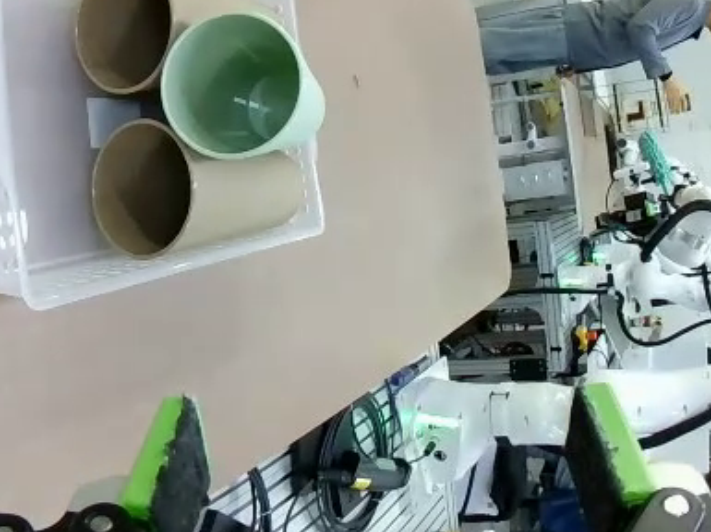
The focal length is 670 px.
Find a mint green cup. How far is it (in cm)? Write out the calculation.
Position in the image: (241, 89)
Endpoints: (162, 104), (307, 68)
Size in the image = √((307 - 162)² + (104 - 68)²) = 149 px
Actual size ≈ 8.9 cm
Distance = focal length · actual size / size in the image = 670 · 8.9 / 149 = 40.0 cm
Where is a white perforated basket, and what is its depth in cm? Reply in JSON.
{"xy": [23, 96], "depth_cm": 37.4}
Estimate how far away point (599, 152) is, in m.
2.91
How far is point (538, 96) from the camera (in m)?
3.24
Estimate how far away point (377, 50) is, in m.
0.83
